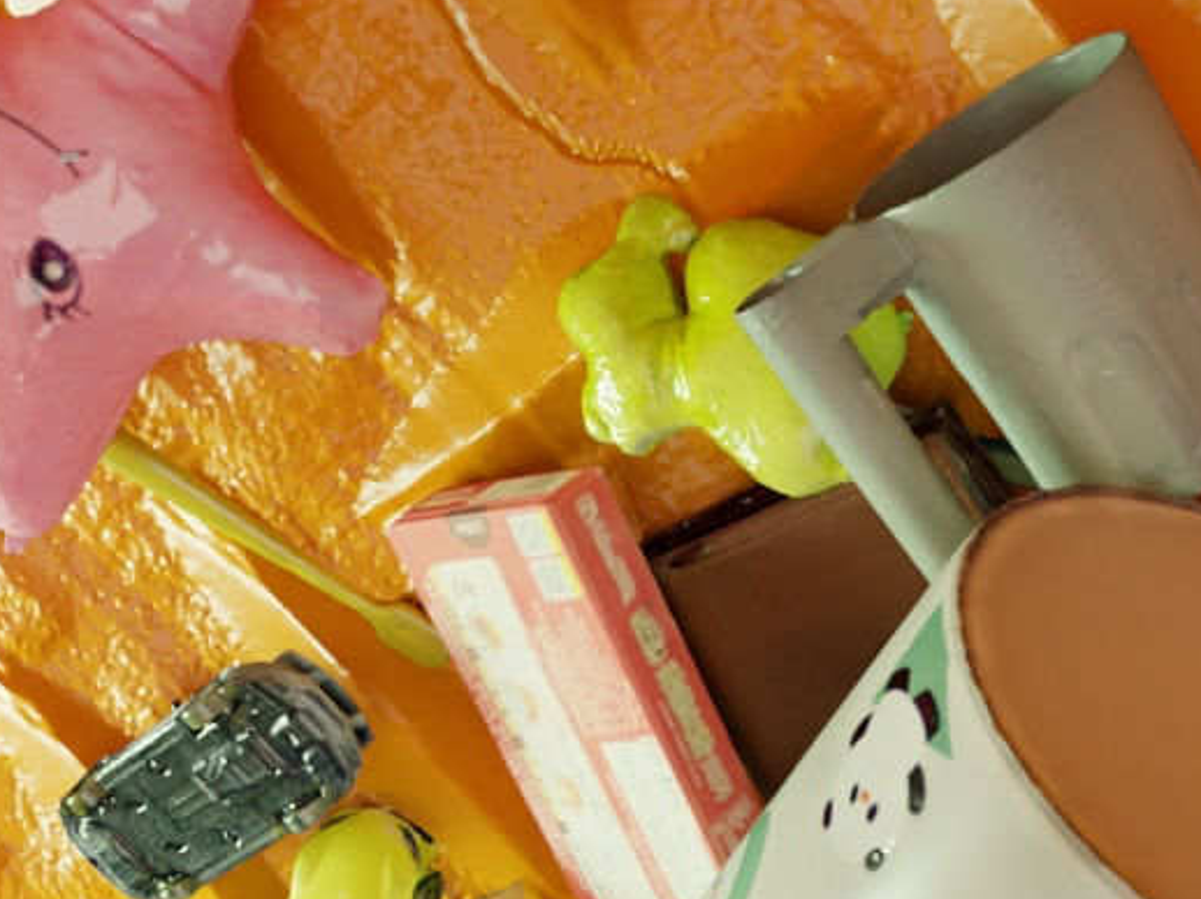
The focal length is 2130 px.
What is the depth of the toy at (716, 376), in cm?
58.7
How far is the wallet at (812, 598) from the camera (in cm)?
62.6
